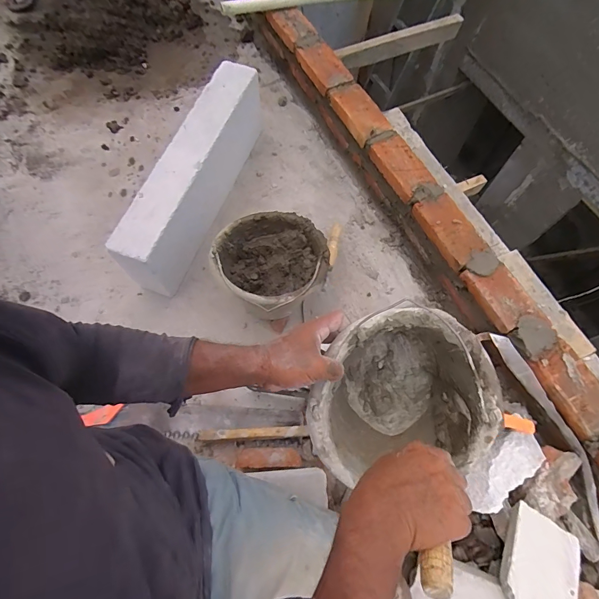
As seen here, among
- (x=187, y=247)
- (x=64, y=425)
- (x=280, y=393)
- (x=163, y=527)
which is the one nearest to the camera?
(x=64, y=425)

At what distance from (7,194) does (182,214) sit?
589 mm

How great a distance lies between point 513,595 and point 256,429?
0.510 m

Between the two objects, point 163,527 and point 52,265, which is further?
point 52,265

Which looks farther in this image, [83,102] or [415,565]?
[83,102]

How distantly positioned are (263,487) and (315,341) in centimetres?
26.0

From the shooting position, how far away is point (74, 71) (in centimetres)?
120.1

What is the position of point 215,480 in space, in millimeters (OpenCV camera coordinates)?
(-114, 244, 498)

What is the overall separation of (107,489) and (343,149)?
1005mm

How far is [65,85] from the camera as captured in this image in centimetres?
117.7

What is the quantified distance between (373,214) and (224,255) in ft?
1.461

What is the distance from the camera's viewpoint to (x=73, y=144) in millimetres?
1099

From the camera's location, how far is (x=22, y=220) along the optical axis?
0.996m

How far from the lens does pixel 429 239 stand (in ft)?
2.887

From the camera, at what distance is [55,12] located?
3.953ft

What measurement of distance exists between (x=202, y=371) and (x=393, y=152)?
76.0cm

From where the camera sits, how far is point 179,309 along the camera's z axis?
35.88 inches

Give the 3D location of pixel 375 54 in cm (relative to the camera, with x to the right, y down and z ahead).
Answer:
(43.5, -140.7, 211.4)

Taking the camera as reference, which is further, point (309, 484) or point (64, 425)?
point (309, 484)

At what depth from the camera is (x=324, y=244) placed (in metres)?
0.798

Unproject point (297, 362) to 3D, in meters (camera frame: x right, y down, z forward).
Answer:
(-0.003, 0.073, 0.427)

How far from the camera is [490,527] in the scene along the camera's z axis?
0.714 metres

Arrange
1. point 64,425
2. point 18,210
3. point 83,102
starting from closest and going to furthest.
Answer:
1. point 64,425
2. point 18,210
3. point 83,102
